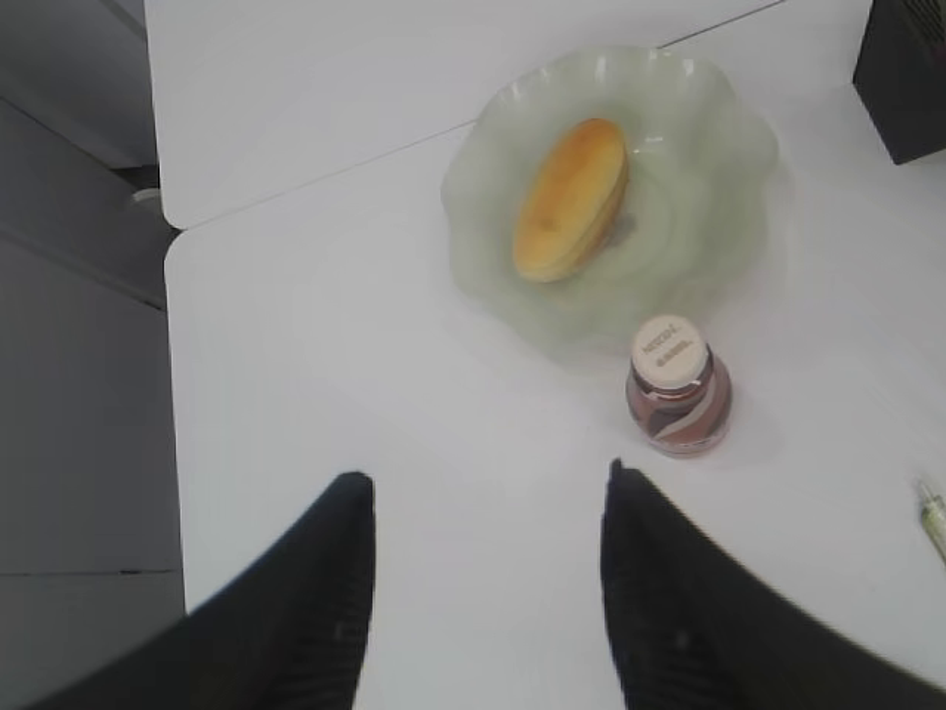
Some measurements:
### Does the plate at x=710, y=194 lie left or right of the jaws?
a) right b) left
a

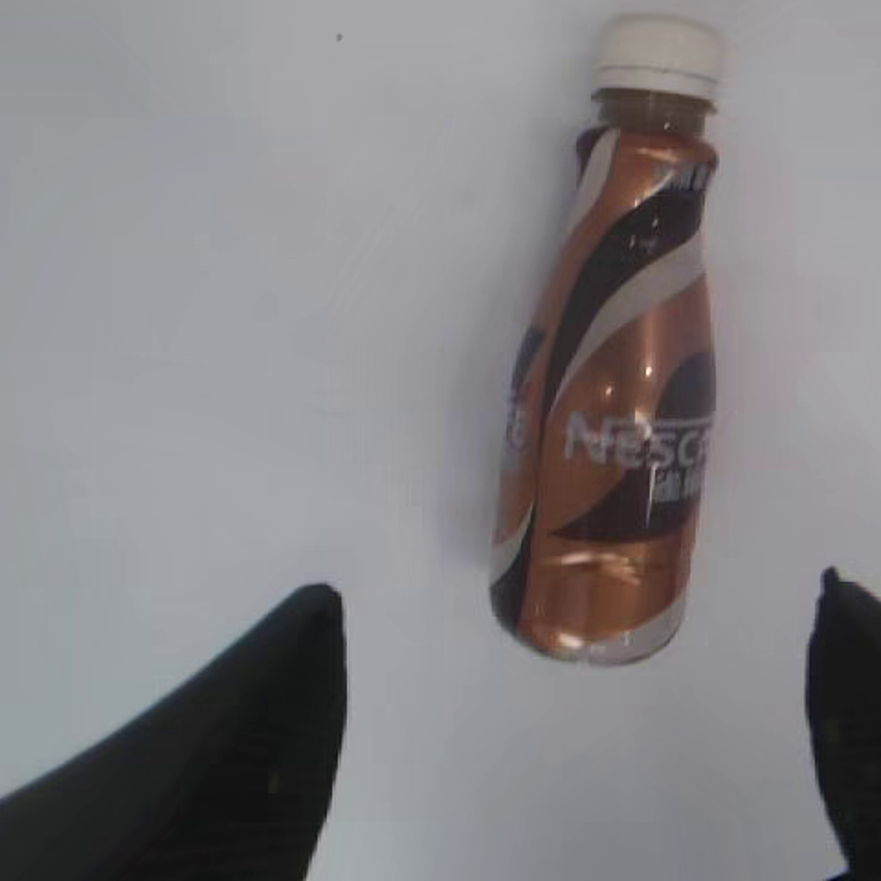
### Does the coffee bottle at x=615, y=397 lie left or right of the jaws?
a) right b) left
a

